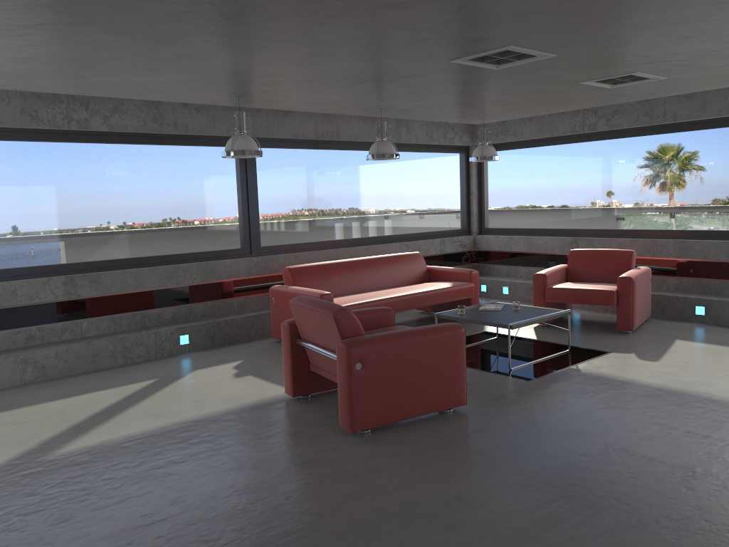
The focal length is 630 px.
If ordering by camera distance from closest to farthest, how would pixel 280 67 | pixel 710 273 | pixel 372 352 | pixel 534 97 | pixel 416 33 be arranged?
pixel 416 33 → pixel 372 352 → pixel 280 67 → pixel 534 97 → pixel 710 273

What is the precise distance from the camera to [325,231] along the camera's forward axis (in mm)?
8838

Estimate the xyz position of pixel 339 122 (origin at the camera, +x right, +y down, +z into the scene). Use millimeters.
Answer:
(-347, -2070, 8680)

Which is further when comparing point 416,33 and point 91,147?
point 91,147

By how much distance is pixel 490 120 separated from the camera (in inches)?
340

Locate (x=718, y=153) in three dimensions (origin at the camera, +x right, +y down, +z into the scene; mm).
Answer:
(4386, -1485, 7818)

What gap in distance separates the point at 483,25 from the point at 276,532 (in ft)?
10.1

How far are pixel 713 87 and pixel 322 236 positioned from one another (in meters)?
4.98

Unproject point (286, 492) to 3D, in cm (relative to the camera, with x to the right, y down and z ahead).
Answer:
(-44, 124, 357)

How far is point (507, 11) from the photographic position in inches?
139

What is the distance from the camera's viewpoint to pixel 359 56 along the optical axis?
449 centimetres

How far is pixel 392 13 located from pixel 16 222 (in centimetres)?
472

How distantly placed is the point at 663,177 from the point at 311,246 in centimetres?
477

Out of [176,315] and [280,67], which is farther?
[176,315]

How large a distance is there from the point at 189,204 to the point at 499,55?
4251mm

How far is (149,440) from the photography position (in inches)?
175

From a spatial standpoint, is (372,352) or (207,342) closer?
(372,352)

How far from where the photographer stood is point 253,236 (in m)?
8.01

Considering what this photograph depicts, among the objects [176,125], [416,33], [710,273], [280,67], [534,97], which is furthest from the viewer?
[710,273]

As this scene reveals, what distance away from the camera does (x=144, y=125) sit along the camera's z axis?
274 inches

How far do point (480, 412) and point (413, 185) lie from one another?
5.66 m

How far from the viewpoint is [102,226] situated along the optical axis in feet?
22.6

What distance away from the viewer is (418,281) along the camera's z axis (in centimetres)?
861
